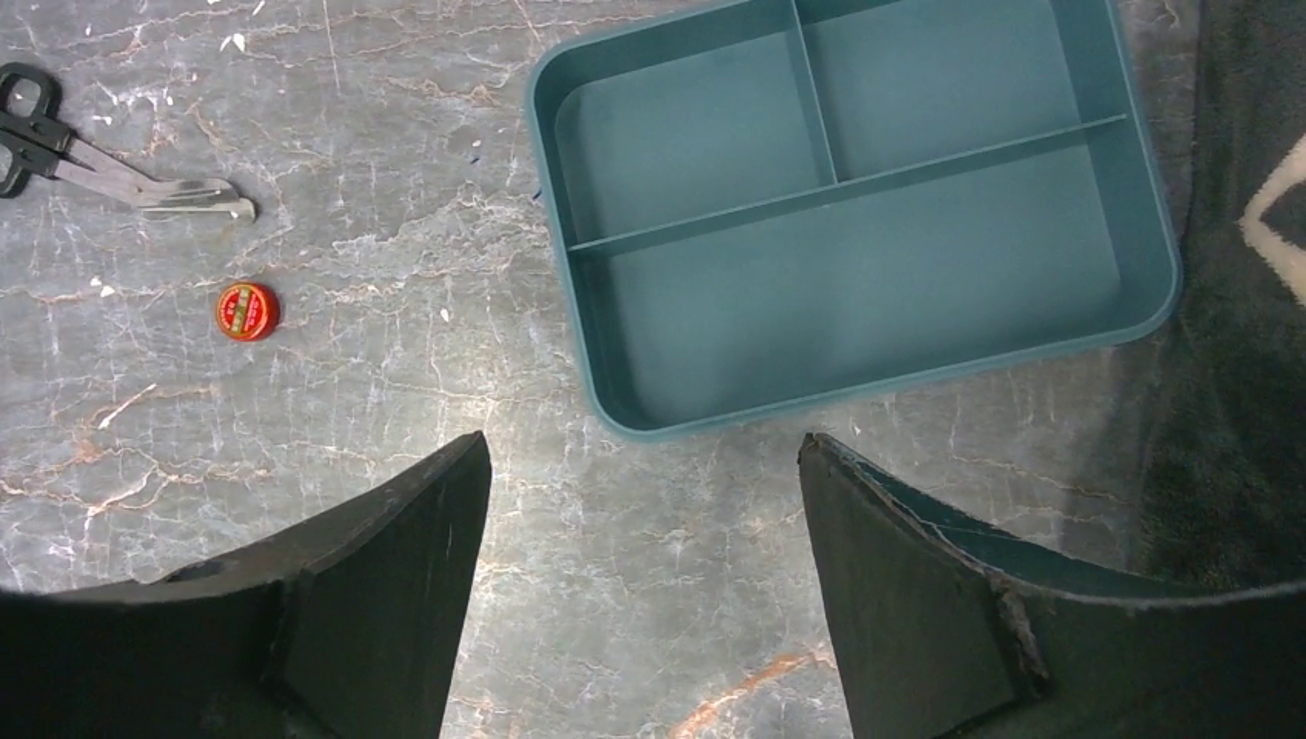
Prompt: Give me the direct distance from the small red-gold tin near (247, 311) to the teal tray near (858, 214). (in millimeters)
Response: Looks like 262 millimeters.

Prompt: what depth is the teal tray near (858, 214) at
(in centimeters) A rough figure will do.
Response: Close to 27 centimeters.

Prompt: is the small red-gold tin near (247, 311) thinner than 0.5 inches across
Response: no

